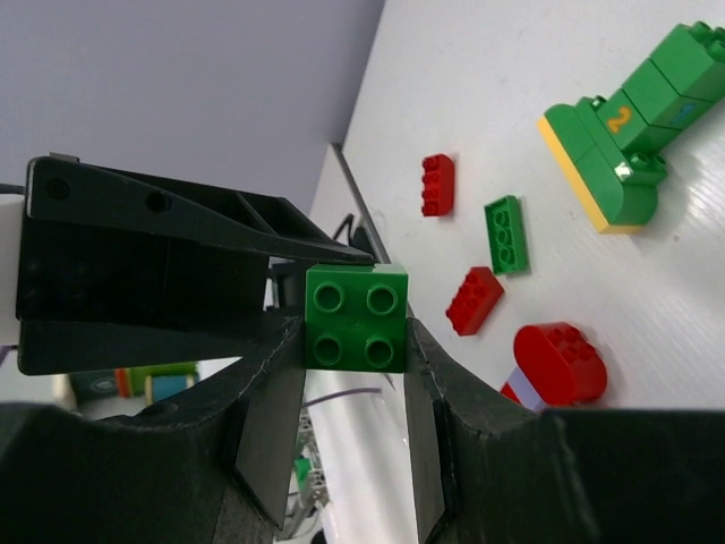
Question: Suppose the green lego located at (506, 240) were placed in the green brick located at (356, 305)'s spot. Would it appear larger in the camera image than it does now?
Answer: yes

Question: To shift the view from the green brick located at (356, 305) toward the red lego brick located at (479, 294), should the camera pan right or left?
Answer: right

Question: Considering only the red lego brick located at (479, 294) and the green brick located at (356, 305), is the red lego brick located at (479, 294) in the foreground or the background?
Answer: the background

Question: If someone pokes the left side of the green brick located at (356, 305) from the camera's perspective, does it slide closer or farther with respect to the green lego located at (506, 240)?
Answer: closer

